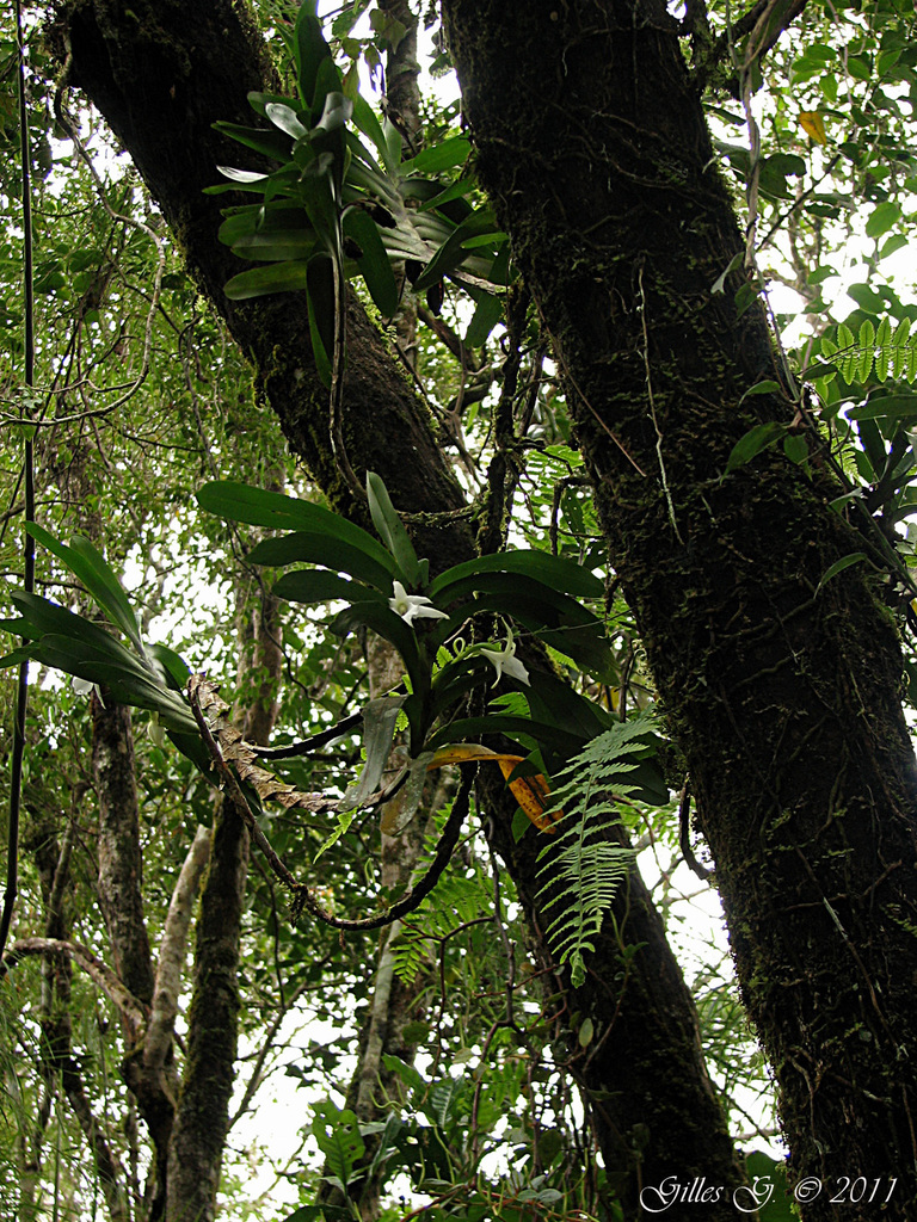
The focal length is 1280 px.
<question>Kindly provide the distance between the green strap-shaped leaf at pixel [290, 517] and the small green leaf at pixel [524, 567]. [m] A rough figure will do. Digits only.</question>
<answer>0.20</answer>
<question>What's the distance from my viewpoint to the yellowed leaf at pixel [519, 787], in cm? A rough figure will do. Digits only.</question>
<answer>113</answer>
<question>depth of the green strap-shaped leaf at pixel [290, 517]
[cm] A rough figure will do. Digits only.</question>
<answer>104</answer>
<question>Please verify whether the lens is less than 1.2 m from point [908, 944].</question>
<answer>yep</answer>
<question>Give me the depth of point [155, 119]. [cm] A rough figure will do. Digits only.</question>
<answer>143</answer>
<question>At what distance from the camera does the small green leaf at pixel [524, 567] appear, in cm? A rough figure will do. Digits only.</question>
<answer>106</answer>
